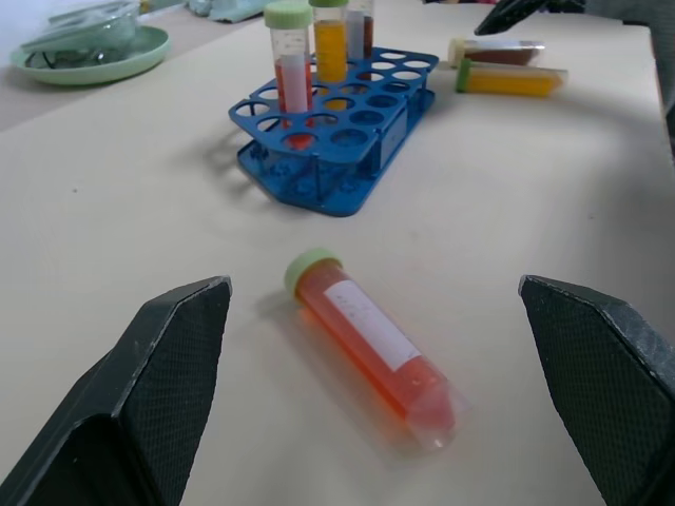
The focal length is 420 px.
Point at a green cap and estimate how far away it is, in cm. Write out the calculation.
Pixel: (293, 20)
Opposite edges: (264, 15), (311, 15)
Size in pixels = 311 - 264 = 47 px
Real size ≈ 3.3 cm
Depth = focal length * real size / size in pixels = 420 * 3.3 / 47 = 29.5 cm
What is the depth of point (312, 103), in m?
0.345
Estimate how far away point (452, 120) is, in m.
0.417
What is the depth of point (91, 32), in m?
0.493
